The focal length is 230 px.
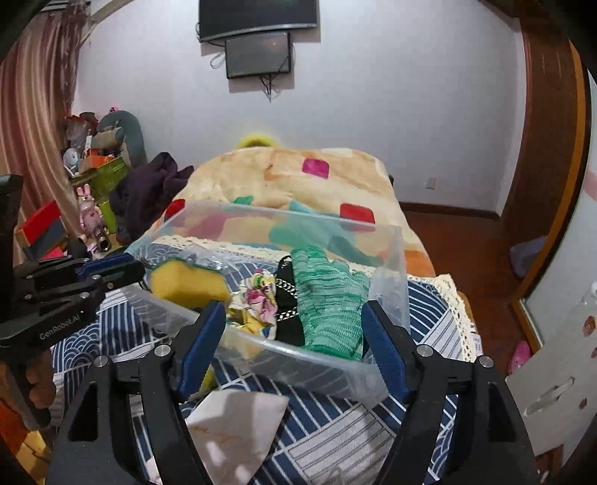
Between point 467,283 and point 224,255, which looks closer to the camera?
point 224,255

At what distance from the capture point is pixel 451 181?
144.8 cm

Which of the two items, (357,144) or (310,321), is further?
(357,144)

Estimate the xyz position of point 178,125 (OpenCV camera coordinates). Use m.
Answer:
(-0.796, -0.871, 1.317)

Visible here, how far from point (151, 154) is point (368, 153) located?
161.3cm

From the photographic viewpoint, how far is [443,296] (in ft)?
0.784

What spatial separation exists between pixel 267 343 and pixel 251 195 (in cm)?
52.9

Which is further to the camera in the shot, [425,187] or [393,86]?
[425,187]

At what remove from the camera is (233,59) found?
39.22 inches

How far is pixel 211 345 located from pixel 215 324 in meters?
0.010

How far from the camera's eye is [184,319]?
0.465ft

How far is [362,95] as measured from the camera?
116.4 cm

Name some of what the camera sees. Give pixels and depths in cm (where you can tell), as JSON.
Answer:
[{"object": "floral cloth", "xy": [258, 299], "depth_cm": 16.9}, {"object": "green knitted glove", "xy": [328, 299], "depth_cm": 16.4}, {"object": "yellow sponge", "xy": [187, 284], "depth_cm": 16.2}, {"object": "clear plastic box", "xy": [280, 213]}, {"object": "white cloth", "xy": [239, 422], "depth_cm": 11.7}]

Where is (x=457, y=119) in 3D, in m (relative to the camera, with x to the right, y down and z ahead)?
(1.193, -0.928, 1.135)

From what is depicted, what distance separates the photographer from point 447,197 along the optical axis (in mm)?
1532

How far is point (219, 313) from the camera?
10.0 cm

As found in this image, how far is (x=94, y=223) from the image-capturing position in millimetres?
786

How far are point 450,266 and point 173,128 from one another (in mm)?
2061
